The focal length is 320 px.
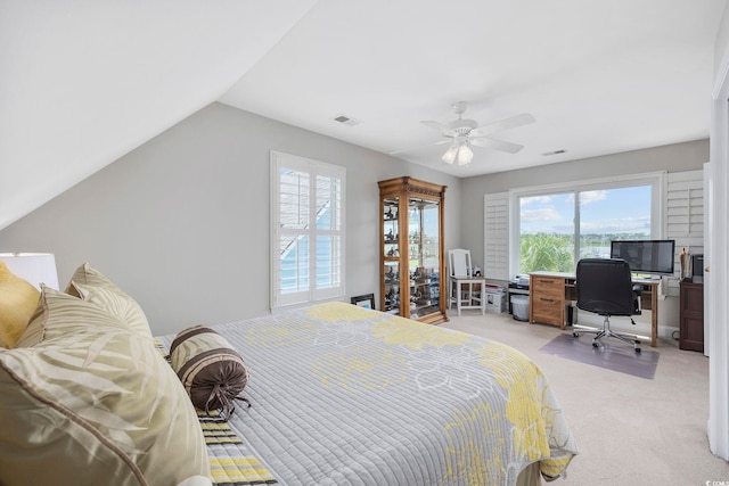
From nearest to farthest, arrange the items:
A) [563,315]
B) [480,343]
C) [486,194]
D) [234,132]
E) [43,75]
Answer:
[43,75]
[480,343]
[234,132]
[563,315]
[486,194]

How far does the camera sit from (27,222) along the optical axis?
210cm

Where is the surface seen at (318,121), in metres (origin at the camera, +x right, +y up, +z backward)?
(-0.50, 1.31, -3.40)

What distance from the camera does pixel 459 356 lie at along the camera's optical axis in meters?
1.50

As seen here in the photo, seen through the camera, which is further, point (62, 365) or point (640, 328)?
point (640, 328)

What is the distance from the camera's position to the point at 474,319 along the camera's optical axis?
5.12m

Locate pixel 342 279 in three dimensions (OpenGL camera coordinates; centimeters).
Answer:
(-28, -46, -400)

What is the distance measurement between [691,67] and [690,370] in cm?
278

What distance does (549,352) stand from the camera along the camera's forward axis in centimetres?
363

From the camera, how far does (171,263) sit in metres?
2.70

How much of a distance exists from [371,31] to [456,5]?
51 centimetres

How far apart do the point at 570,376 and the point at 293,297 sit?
2857mm

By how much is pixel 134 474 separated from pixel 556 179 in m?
6.02

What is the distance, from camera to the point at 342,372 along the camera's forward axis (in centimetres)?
136

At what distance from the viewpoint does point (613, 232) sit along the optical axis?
4742mm

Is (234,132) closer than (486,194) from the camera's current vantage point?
Yes

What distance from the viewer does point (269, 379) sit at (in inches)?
51.3

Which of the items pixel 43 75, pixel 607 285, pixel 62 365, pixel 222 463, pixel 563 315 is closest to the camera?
pixel 62 365

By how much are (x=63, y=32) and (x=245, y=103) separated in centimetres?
269

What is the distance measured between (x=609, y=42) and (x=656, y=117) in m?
1.87

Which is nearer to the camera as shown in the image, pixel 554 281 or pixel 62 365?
pixel 62 365

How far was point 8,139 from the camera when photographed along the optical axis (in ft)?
2.50

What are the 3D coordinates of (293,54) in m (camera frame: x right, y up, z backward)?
(-0.49, 1.31, -2.18)
